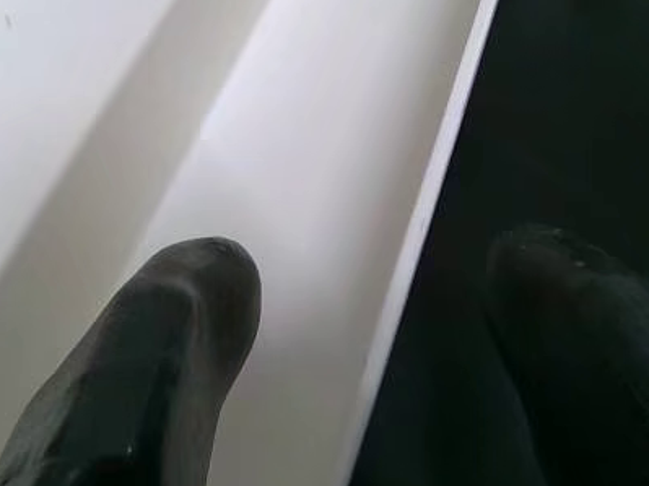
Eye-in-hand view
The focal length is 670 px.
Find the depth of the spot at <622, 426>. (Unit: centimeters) 6.4 centimeters
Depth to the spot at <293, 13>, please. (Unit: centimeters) 18.0 centimeters
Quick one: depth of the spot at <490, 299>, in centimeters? 10.0 centimeters
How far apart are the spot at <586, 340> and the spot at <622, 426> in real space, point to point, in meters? 0.010 meters
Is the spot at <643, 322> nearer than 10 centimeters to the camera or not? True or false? true
